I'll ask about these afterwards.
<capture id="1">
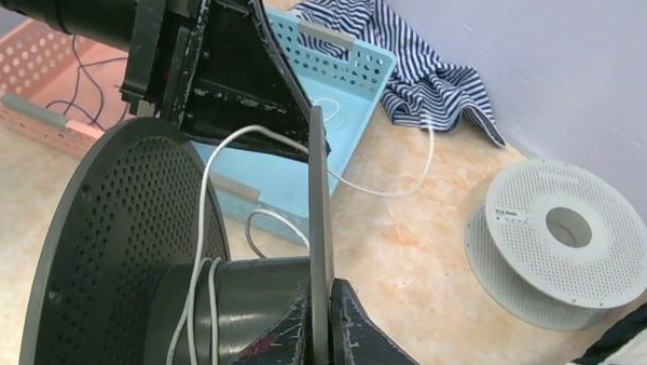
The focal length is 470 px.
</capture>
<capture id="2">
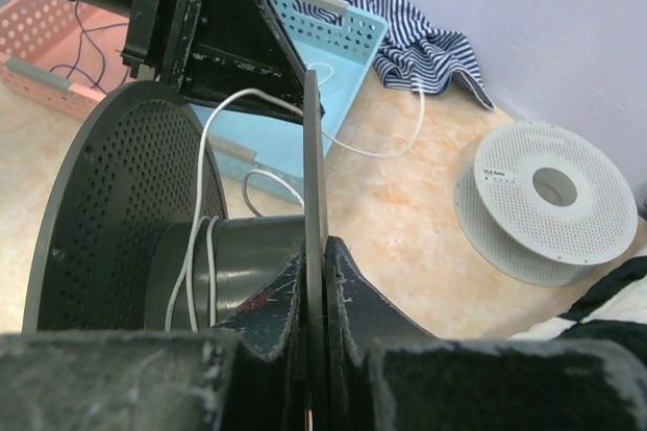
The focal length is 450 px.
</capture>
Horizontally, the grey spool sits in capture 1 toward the right.
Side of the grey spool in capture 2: right.
